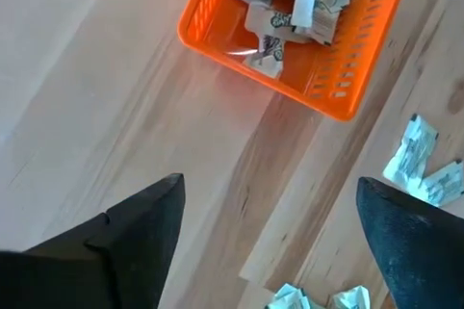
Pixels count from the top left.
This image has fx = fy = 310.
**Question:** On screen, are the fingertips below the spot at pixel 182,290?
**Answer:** no

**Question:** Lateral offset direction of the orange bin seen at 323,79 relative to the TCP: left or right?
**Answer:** right

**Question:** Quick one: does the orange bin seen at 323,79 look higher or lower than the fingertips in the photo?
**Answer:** higher

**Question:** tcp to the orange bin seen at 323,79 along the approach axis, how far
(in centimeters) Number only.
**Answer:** 13

